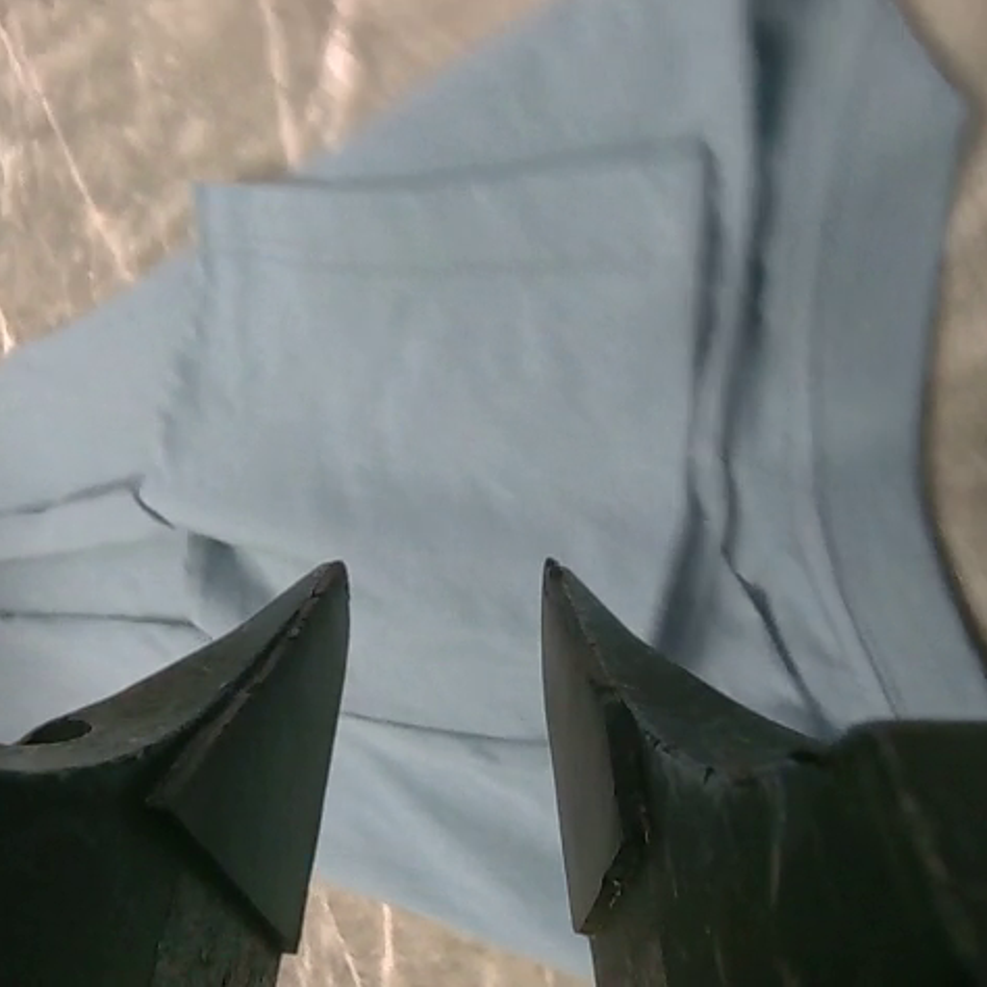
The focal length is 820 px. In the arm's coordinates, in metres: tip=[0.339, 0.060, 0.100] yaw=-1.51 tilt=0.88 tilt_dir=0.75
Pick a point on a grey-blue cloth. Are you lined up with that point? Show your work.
Grey-blue cloth: pixel (590, 315)
Going straight down, the gripper lands at: (656, 492)
Error right in the picture ≈ -0.020 m
Error up in the picture ≈ 0.045 m
Picture right, in the arm's axes = (cos(yaw), sin(yaw)) = (cos(-1.51), sin(-1.51)) = (0.061, -0.998)
Picture up, in the arm's axes = (-sin(yaw), cos(yaw)) = (0.998, 0.061)
Move = error right × picture right + error up × picture up = -0.020 × (0.061, -0.998) + 0.045 × (0.998, 0.061) = (0.044, 0.023) m
New position = tip + move = (0.339, 0.060) + (0.044, 0.023) = (0.383, 0.083) m
Length of the move = √(0.044² + 0.023²) = 0.050 m
Lined up (within 0.02 m)? 0.050 ≥ 0.02, so no
